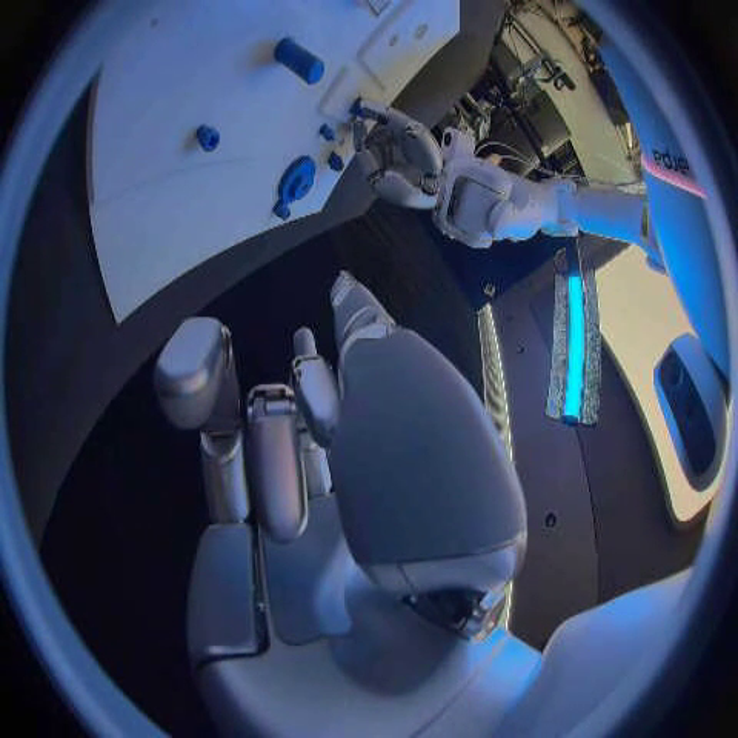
Which is at less depth: point (538, 331) or point (339, 211)? Answer: Point (339, 211).
Where along the depth axis is point (523, 409), counting from the camera? Answer: Around 1.37 m.
depth check: point (529, 303) vs point (260, 183), which is farther Answer: Point (529, 303).
